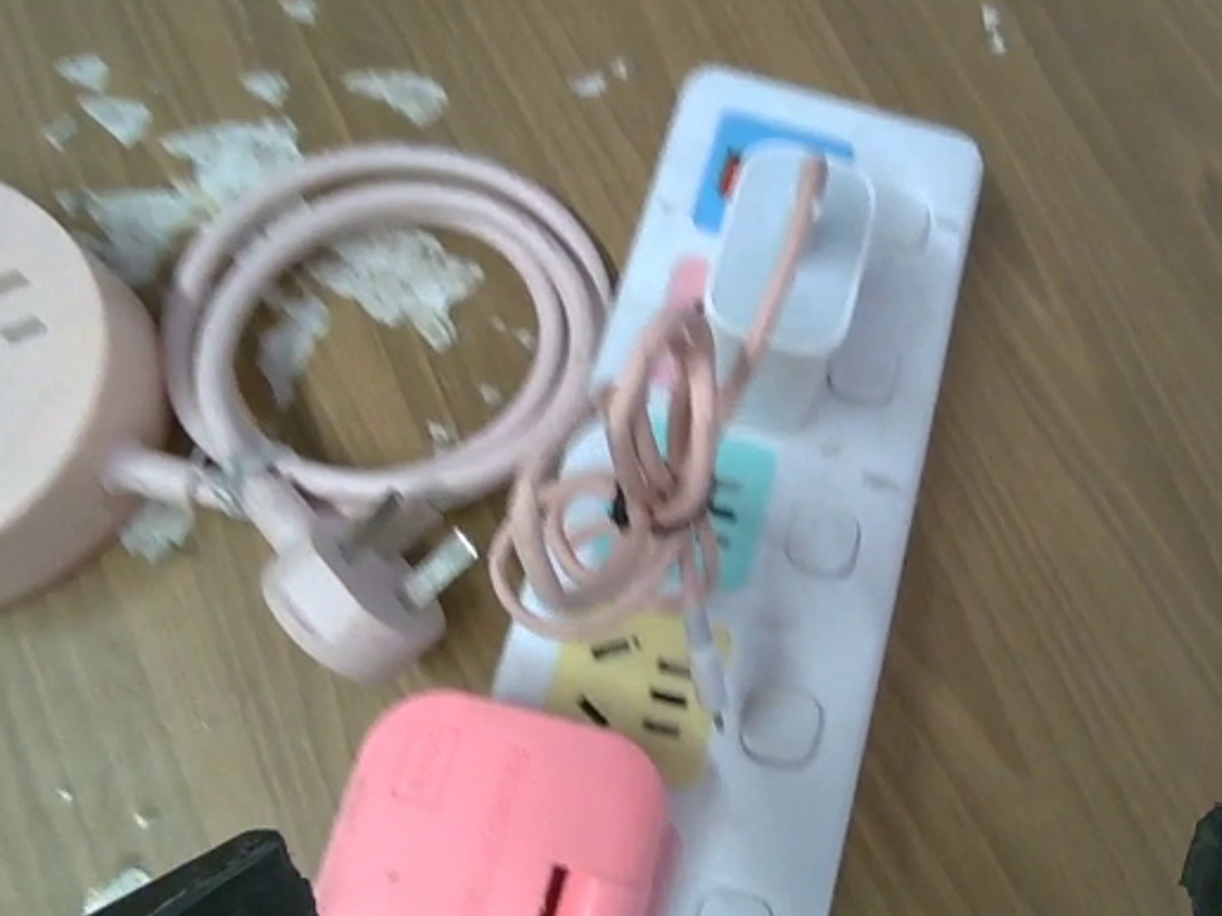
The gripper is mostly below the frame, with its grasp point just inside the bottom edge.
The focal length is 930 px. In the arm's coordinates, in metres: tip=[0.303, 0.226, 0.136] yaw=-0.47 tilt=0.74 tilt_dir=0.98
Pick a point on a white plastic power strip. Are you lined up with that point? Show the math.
White plastic power strip: at (815, 506)
Spot straight below the gripper: (699, 850)
Gap right in the picture ≈ 0.025 m
Gap up in the picture ≈ 0.073 m
Picture right, in the arm's axes = (cos(yaw), sin(yaw)) = (cos(-0.47), sin(-0.47)) = (0.892, -0.453)
Picture up, in the arm's axes = (-sin(yaw), cos(yaw)) = (0.453, 0.892)
Move = gap right * picture right + gap up * picture up = 0.025 * (0.892, -0.453) + 0.073 * (0.453, 0.892) = (0.055, 0.054) m
New position = tip + move = (0.303, 0.226) + (0.055, 0.054) = (0.358, 0.280) m
Distance to move = sqrt(0.055^2 + 0.054^2) = 0.077 m
Lined up (within 0.02 m)? 0.077 >= 0.02, so no
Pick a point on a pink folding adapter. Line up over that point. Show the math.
Pink folding adapter: at (487, 886)
Spot straight below the gripper: (699, 850)
Gap right in the picture ≈ -0.038 m
Gap up in the picture ≈ -0.005 m
Picture right, in the arm's axes = (cos(yaw), sin(yaw)) = (cos(-0.47), sin(-0.47)) = (0.892, -0.453)
Picture up, in the arm's axes = (-sin(yaw), cos(yaw)) = (0.453, 0.892)
Move = gap right * picture right + gap up * picture up = -0.038 * (0.892, -0.453) + (-0.005) * (0.453, 0.892) = (-0.036, 0.013) m
New position = tip + move = (0.303, 0.226) + (-0.036, 0.013) = (0.267, 0.239) m
Distance to move = sqrt((-0.036)^2 + 0.013^2) = 0.038 m
Lined up before the move (within 0.02 m)? 0.038 >= 0.02, so no
